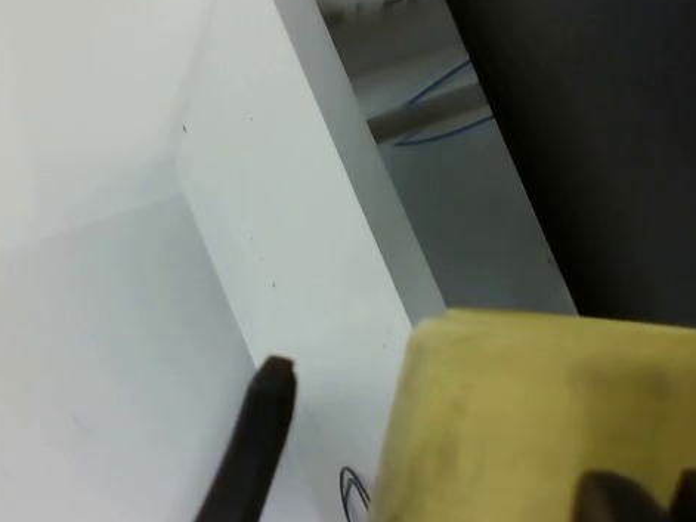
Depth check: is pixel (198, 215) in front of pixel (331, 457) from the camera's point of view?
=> No
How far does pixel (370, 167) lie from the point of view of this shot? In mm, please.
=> 734
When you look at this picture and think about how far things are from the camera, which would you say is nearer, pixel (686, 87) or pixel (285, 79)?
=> pixel (686, 87)
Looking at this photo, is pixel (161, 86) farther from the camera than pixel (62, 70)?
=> Yes
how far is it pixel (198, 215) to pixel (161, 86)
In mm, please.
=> 271
